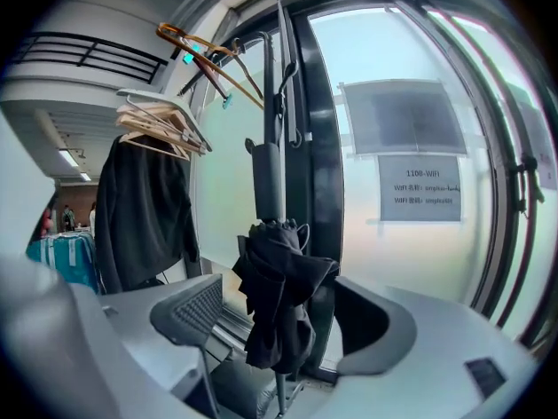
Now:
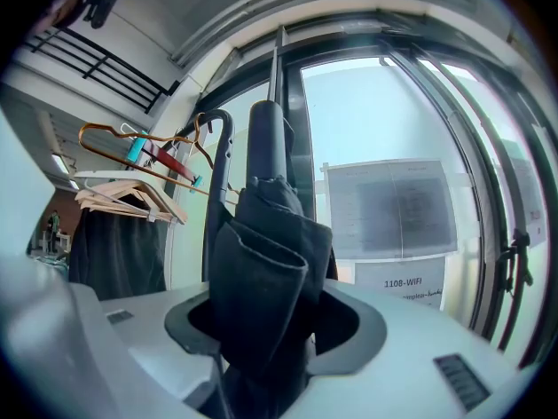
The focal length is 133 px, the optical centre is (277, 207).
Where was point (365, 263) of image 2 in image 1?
[386, 155]
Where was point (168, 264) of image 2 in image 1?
[193, 211]
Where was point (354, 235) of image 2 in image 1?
[372, 132]
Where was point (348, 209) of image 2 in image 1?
[365, 114]
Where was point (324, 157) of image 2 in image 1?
[339, 79]
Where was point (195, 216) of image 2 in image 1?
[218, 155]
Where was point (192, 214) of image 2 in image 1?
[214, 155]
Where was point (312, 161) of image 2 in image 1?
[329, 82]
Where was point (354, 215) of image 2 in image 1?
[371, 118]
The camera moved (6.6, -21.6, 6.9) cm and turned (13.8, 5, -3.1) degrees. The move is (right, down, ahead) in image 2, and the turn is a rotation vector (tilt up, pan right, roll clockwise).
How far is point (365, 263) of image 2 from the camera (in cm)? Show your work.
Same point in image 1: (386, 155)
Lens distortion: too large to triangulate
Depth by eye ≈ 32.9 cm
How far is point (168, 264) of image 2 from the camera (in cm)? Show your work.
Same point in image 1: (193, 211)
Lens distortion: too large to triangulate
Depth by eye ≈ 78.4 cm
